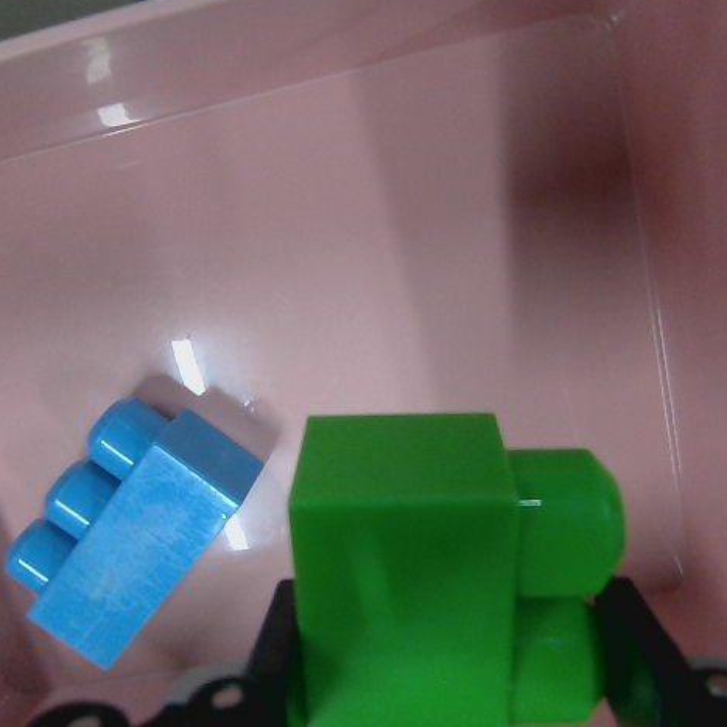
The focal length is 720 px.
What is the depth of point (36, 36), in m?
0.15
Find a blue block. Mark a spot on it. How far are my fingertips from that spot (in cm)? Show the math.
Where the fingertips would meet: pixel (453, 614), depth: about 16.0 cm
Blue block: pixel (133, 520), depth: about 25.8 cm
Forward = object depth - fingertip depth = 25.8 - 16.0 = 9.8 cm
Right of the fingertips: about -10.7 cm
Down from the fingertips: about 0.2 cm
Total distance = sqrt(forward^2 + right^2 + down^2) = sqrt(9.8^2 + (-10.7)^2 + 0.2^2) = 14.5 cm
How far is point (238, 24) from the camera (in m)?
0.16
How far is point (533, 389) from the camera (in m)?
0.27
